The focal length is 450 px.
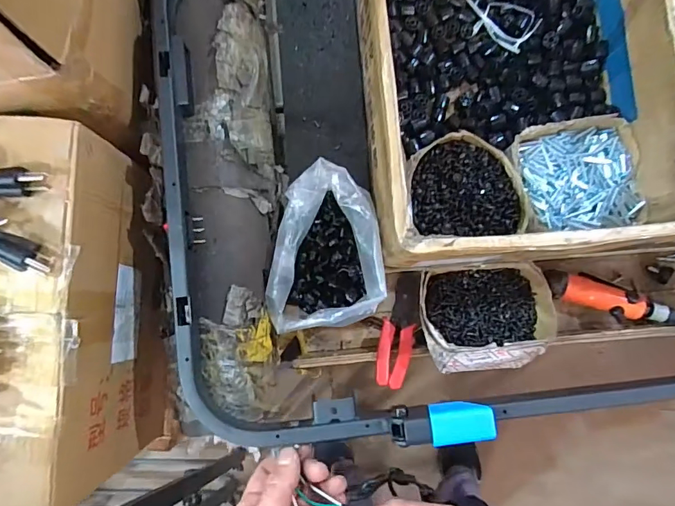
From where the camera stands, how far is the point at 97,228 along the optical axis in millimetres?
417

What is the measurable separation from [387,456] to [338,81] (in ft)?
3.35

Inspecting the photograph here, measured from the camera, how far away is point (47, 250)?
1.237 feet

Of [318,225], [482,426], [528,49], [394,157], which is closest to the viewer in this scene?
[482,426]

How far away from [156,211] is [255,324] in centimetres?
15.2

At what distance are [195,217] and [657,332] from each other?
2.130 ft

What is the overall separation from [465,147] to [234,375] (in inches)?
15.91

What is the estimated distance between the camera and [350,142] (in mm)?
677

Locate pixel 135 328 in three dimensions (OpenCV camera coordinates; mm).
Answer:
(-226, 84, 505)

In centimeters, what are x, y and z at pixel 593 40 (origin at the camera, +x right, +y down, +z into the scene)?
(35.8, -29.7, 63.4)

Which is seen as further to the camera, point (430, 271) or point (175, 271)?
point (430, 271)

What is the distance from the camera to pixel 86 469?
41.3 centimetres

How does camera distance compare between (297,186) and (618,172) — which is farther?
(618,172)

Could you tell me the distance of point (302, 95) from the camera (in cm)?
67.6

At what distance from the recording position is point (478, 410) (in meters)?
0.38

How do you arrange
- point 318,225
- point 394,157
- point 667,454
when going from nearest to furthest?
point 394,157
point 318,225
point 667,454

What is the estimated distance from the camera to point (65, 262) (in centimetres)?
38.0

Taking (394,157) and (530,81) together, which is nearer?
(394,157)

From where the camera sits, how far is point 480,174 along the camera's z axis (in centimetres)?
59.4

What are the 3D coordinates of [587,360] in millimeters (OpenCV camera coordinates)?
(760, 327, 1380)

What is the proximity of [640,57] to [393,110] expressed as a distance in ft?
1.15

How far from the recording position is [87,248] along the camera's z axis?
402mm

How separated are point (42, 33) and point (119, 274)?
0.746 ft
